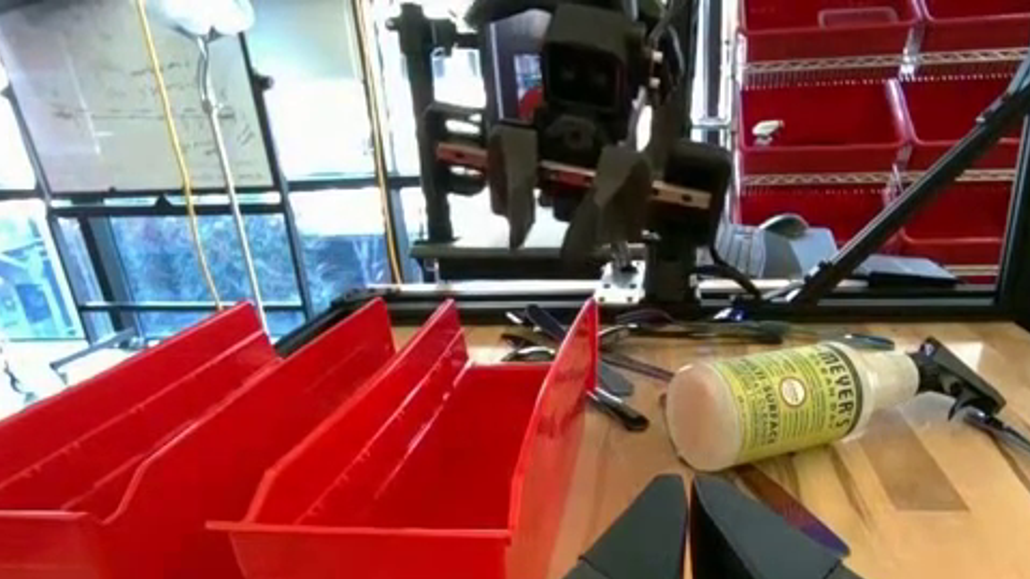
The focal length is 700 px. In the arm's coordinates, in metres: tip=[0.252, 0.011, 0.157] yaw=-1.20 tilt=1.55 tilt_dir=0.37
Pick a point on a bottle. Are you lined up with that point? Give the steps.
Bottle: at (766, 405)
Going straight down, the gripper lands: below the image
Gap right in the image ≈ 0.079 m
Gap up in the image ≈ 0.313 m
Image right, in the arm's axes = (cos(yaw), sin(yaw)) = (cos(-1.20), sin(-1.20)) = (0.362, -0.932)
Image up, in the arm's axes = (-sin(yaw), cos(yaw)) = (0.932, 0.362)
Move = gap right · image right + gap up · image up = 0.079 · (0.362, -0.932) + 0.313 · (0.932, 0.362) = (0.320, 0.040) m
Goal = tip + move = (0.252, 0.011) + (0.320, 0.040) = (0.572, 0.051) m
Distance to move = √(0.320² + 0.040²) = 0.322 m
Lined up (within 0.02 m)? 0.322 ≥ 0.02, so no
